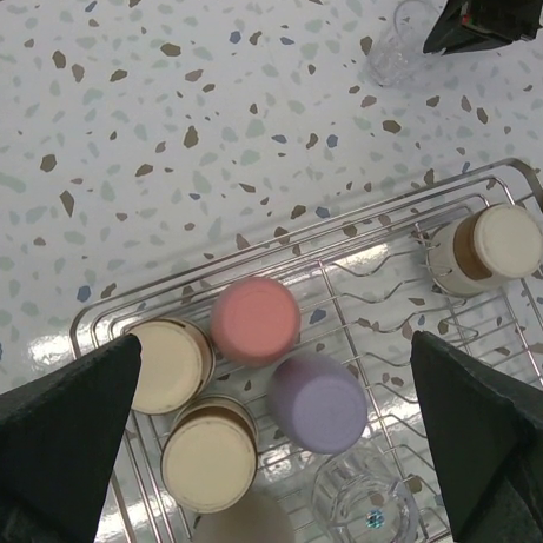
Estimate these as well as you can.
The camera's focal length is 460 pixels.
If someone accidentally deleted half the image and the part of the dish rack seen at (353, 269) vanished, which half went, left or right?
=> right
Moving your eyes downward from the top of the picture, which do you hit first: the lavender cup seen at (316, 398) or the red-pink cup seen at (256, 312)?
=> the red-pink cup
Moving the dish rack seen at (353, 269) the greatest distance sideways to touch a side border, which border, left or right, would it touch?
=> left
